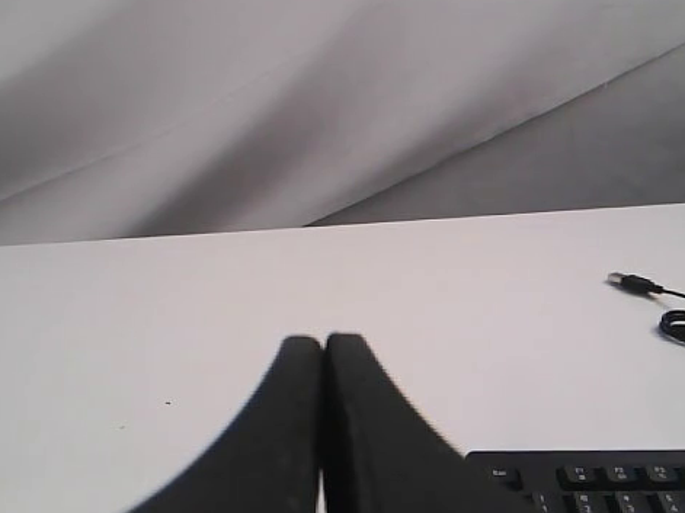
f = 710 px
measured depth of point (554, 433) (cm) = 38
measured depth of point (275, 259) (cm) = 57
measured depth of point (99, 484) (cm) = 39
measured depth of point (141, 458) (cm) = 41
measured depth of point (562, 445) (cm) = 37
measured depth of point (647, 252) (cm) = 51
